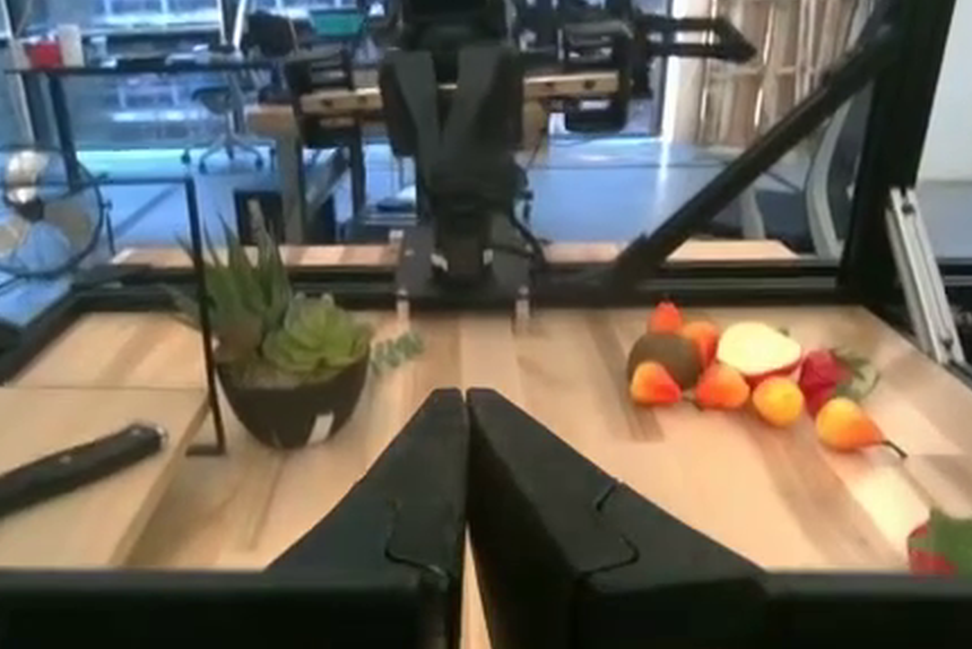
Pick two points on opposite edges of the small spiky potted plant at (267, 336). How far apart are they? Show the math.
Physical size ≈ 9.0 cm
Endpoints: (216, 349), (352, 317)
Apparent size = √((352 - 216)² + (349 - 317)²) = 140 px
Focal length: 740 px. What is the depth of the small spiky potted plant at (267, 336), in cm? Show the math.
Depth = focal length · physical size / apparent size = 740 · 9.0 / 140 = 47.6 cm
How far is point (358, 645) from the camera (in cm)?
3.5
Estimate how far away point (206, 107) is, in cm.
369.9
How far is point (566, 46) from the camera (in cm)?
37.5
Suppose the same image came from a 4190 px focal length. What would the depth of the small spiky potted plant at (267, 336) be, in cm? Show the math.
Depth = focal length · physical size / apparent size = 4190 · 9.0 / 140 = 269.4 cm
